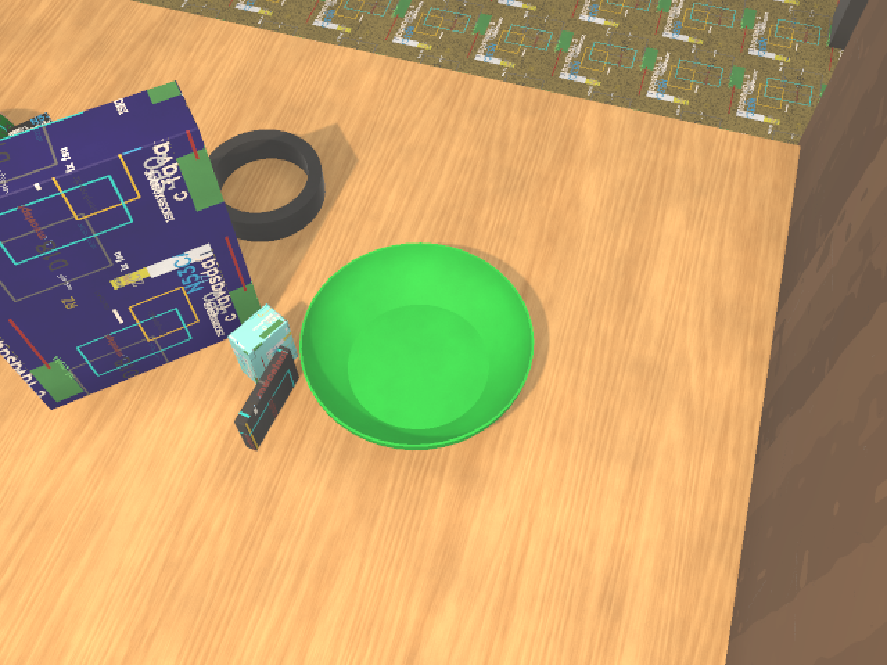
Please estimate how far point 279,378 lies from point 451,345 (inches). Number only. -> 5
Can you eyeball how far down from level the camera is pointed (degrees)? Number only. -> 60
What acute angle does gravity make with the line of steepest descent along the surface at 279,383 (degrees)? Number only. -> 1
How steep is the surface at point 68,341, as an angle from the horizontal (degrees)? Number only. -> 90
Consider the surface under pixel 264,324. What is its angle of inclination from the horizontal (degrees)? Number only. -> 0
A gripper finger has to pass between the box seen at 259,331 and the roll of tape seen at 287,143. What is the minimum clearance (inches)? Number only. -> 4
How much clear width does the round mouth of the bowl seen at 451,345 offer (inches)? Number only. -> 6
